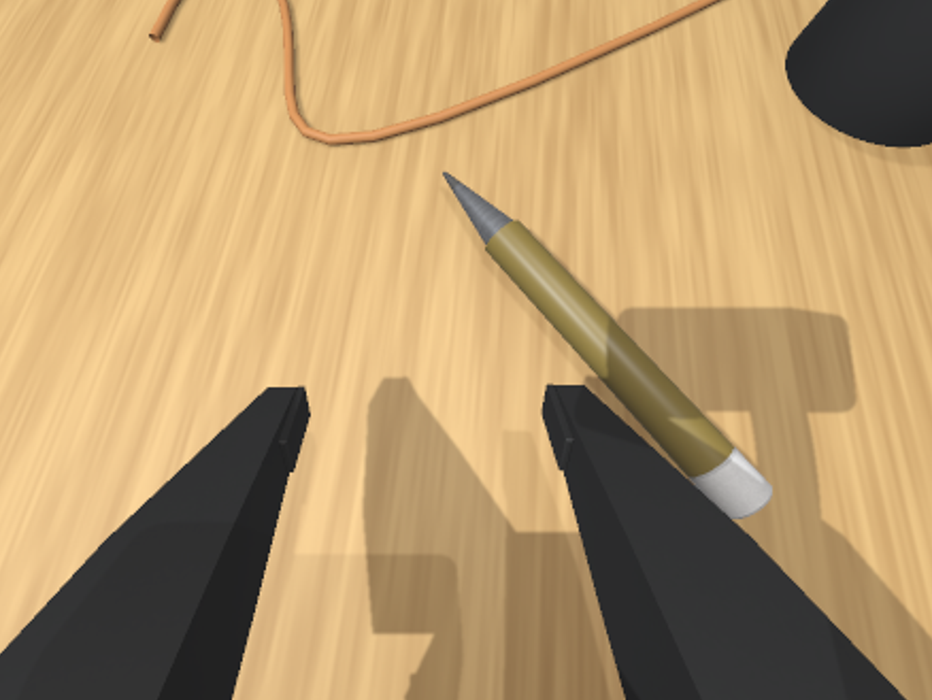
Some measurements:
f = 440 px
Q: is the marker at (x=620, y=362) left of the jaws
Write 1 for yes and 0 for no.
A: 0
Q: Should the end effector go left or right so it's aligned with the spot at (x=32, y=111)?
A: Left!
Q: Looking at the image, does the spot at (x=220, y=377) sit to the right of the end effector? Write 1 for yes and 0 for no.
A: 0
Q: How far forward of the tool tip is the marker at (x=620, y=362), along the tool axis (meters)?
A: That'd be 0.02 meters.
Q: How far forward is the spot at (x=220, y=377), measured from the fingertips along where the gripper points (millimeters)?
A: Roughly 34 millimeters.
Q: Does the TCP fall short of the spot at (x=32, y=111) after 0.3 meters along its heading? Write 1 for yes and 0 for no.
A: 0
